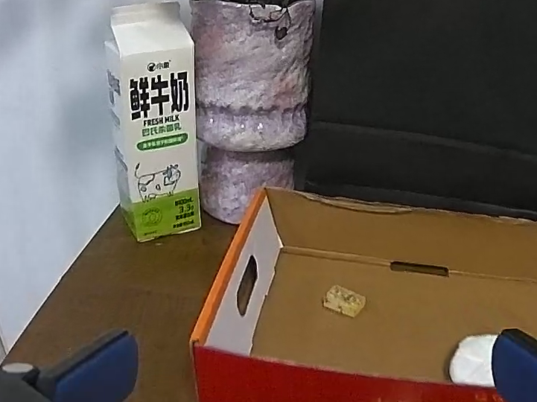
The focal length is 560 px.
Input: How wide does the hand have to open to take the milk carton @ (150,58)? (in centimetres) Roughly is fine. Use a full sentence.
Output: The breadth of the milk carton @ (150,58) is about 8 centimetres.
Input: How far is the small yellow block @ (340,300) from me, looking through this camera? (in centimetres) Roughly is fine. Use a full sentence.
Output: The camera is separated from the small yellow block @ (340,300) by 48 centimetres.
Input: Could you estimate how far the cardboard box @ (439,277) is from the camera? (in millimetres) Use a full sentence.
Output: The distance from the camera to the cardboard box @ (439,277) is 541 millimetres.
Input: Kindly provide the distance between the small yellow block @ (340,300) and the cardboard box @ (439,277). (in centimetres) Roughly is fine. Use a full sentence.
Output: The cardboard box @ (439,277) lies at a distance from the small yellow block @ (340,300) of about 12 centimetres.
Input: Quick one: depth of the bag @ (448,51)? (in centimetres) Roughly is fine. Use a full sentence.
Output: The bag @ (448,51) appears at a camera distance of 50 centimetres.
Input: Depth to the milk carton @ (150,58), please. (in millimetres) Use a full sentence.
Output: The camera sees the milk carton @ (150,58) at a depth of 478 millimetres.
